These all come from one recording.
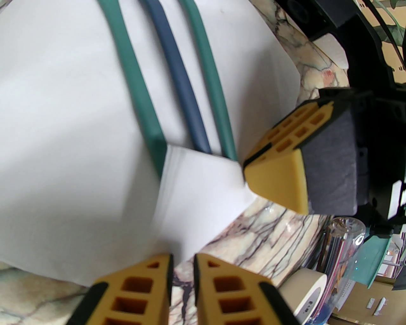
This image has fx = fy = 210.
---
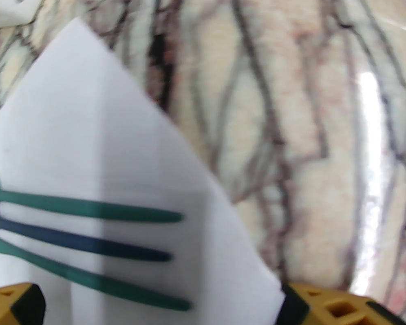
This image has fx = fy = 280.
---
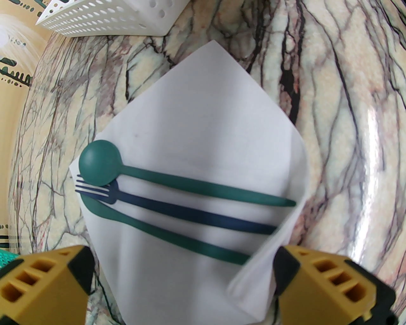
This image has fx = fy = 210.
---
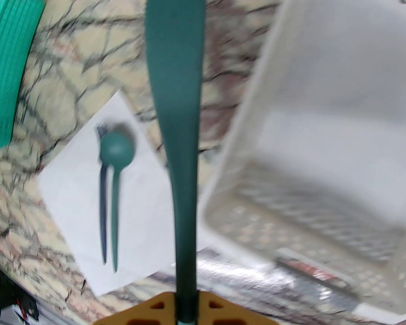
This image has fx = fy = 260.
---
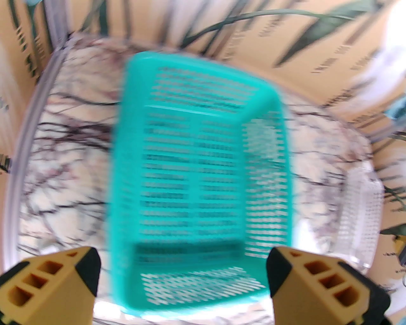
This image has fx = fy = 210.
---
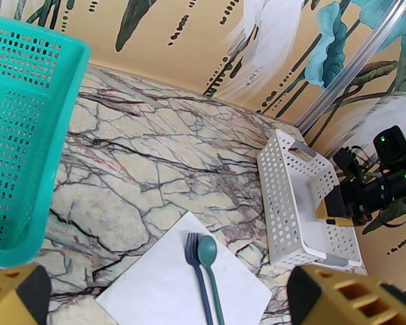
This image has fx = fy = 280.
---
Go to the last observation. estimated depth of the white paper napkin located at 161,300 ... 306 mm
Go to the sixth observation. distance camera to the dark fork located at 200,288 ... 343 mm
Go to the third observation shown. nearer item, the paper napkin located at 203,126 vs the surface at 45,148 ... the paper napkin located at 203,126
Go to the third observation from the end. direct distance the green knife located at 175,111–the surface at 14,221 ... 481 mm
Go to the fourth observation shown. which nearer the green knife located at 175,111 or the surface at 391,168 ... the green knife located at 175,111
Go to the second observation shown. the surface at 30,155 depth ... 139 mm
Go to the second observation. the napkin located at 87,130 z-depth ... 127 mm
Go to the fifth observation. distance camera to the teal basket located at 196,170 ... 362 mm
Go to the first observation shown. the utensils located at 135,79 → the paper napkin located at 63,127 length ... 35 mm
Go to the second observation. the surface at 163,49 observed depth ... 121 mm
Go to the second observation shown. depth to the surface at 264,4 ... 108 mm
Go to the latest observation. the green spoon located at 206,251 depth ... 369 mm
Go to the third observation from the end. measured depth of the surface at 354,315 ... 206 mm
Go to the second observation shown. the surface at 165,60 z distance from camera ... 120 mm
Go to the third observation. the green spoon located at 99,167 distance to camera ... 163 mm
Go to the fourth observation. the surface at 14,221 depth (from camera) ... 372 mm
